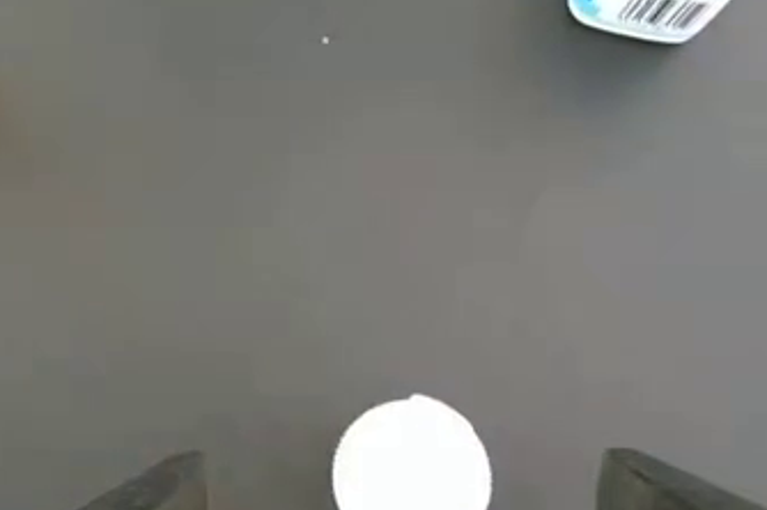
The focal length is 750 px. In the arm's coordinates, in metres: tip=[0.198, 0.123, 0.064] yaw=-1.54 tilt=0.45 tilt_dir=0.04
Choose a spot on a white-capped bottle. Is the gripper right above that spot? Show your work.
White-capped bottle: at (412, 478)
Where the gripper would land: (391, 468)
Error right in the image ~ 0.003 m
Error up in the image ~ -0.001 m
Image right, in the arm's axes = (cos(yaw), sin(yaw)) = (cos(-1.54), sin(-1.54)) = (0.031, -1.000)
Image up, in the arm's axes = (-sin(yaw), cos(yaw)) = (1.000, 0.031)
Move = error right * image right + error up * image up = 0.003 * (0.031, -1.000) + (-0.001) * (1.000, 0.031) = (-0.001, -0.003) m
Target = tip + move = (0.198, 0.123) + (-0.001, -0.003) = (0.197, 0.120) m
Length of the move = sqrt((-0.001)**2 + (-0.003)**2) = 0.003 m
Lined up (within 0.02 m)? 0.003 < 0.02, so yes
